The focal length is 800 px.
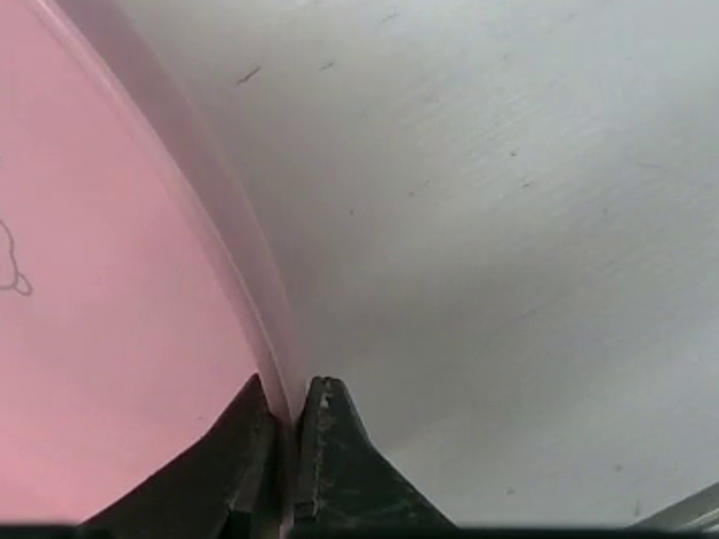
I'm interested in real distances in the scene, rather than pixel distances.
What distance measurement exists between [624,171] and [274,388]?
0.167 m

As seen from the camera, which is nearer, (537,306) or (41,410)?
(41,410)

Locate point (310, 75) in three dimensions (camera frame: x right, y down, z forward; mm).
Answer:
(-15, -59, 245)

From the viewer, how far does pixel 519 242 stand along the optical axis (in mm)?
258

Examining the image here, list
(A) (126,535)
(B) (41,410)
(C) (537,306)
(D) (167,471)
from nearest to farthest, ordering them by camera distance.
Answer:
(A) (126,535), (D) (167,471), (B) (41,410), (C) (537,306)

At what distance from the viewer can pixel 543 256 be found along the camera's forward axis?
10.22 inches

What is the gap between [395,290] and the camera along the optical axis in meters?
0.264

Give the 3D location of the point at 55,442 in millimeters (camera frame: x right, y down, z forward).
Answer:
(-74, 42, 188)

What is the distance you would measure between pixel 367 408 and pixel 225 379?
130 mm

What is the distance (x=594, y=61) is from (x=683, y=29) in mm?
27

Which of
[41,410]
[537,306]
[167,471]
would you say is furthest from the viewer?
[537,306]

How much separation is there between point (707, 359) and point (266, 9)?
0.182 metres

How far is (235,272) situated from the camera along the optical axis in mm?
116

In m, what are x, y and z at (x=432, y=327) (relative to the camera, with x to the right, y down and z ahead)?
(0.024, 0.019, 0.267)

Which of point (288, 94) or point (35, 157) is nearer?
point (35, 157)

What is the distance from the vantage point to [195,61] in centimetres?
24.4

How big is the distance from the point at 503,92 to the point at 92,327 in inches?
5.70

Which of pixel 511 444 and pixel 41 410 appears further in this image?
pixel 511 444

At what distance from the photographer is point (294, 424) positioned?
0.122 meters

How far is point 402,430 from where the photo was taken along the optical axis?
0.912 ft

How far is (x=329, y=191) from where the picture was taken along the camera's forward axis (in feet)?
0.836

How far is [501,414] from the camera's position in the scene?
10.84 inches
